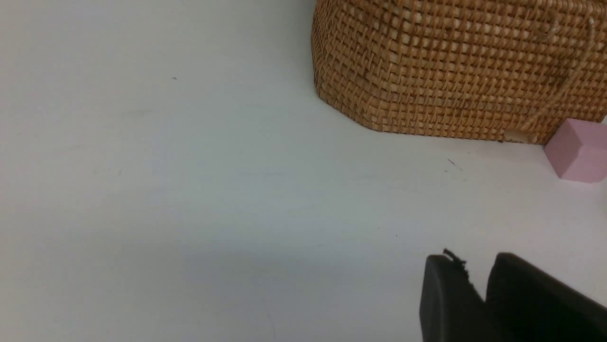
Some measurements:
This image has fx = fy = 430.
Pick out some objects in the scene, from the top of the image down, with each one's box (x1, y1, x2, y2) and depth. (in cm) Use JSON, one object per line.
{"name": "brown wicker basket", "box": [312, 0, 607, 144], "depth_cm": 30.2}
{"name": "pink block", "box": [544, 119, 607, 183], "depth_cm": 32.0}

